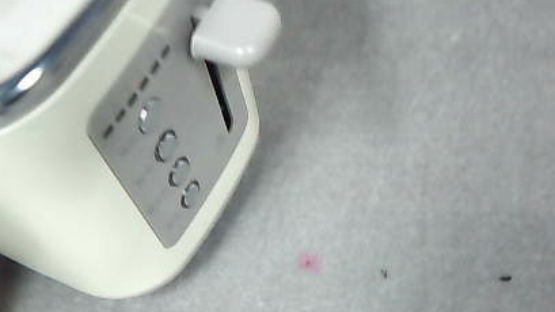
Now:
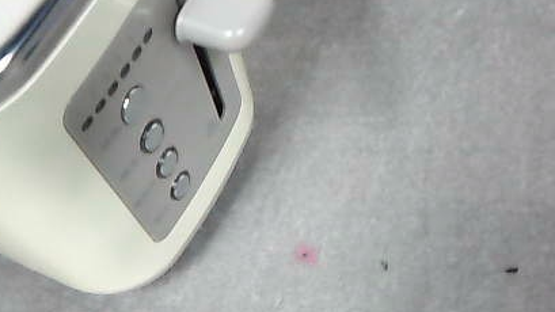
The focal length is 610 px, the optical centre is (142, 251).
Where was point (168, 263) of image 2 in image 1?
[177, 270]
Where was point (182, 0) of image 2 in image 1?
[196, 20]
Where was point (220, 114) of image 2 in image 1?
[228, 127]
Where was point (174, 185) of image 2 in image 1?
[184, 193]
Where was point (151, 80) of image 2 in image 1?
[166, 93]
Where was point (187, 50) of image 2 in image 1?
[200, 67]
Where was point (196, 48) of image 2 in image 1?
[207, 64]
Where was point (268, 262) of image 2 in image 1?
[272, 270]
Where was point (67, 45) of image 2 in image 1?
[92, 58]
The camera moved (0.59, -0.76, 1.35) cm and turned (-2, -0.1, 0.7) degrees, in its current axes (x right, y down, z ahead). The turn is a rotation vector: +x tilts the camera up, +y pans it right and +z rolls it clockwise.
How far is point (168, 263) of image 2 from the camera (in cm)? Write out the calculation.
Same point in image 1: (177, 270)
Lens distortion: small
Corrected for the turn = (177, 270) rotated by (2, 0.1, -0.7) degrees = (178, 248)
Disparity in y = 248 - 263 = -15 px
Pixels from centre = 248 - 251 = -3 px
Depth = (focal length * move down - pixels from centre * move ahead) / disparity = (610 * (-0.76) - (-3) * 1.35) / (-15) = (-463.6 - (-4.05)) / (-15) = -459.55 / (-15) = 30.6 cm
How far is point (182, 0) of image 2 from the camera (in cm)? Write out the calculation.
Same point in image 1: (196, 20)
Lens distortion: small
Corrected for the turn = (196, 20) rotated by (2, 0.1, -0.7) degrees = (195, -5)
Disparity in x = 195 - 182 = 13 px
Pixels from centre = 195 - 142 = 53 px
Depth = (focal length * move right - pixels from centre * move ahead) / disparity = (610 * 0.59 - 53 * 1.35) / 13 = (359.9 - 71.55) / 13 = 288.35 / 13 = 22.2 cm
